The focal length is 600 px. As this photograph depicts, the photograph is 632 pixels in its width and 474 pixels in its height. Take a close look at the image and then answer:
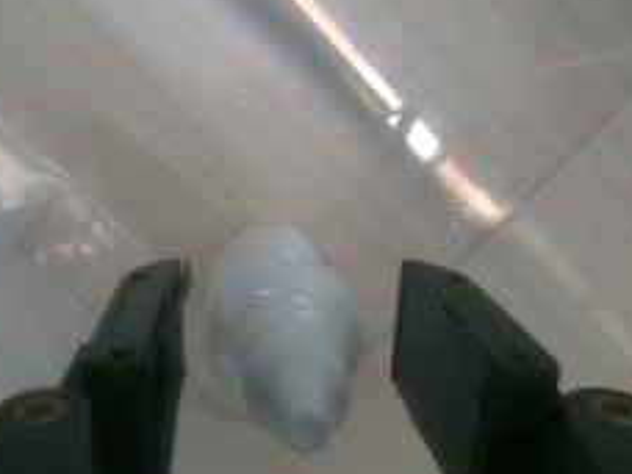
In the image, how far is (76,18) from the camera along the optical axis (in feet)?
0.483

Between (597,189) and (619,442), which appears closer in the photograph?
(619,442)

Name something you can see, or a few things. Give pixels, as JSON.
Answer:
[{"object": "small white plastic bottle", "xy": [284, 336]}]

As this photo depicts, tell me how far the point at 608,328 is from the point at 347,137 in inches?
3.77

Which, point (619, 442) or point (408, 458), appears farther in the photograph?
point (408, 458)

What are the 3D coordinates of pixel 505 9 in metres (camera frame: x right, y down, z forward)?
(0.048, -0.058, 0.165)

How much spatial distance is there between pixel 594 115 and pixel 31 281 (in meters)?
0.159

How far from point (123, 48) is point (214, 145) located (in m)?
0.034

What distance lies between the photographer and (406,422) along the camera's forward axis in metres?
0.182

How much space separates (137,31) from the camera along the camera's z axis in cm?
15.0

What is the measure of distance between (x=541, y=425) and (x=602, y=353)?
0.415 ft

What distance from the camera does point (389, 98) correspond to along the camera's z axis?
0.164 metres

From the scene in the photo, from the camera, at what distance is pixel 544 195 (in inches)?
6.93

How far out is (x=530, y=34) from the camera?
0.548ft

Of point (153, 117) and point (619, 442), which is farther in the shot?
point (153, 117)

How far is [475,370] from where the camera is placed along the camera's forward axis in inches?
3.10

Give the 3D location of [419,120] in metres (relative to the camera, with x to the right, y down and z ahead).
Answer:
(0.027, -0.031, 0.166)

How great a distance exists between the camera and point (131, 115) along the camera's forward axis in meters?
0.154
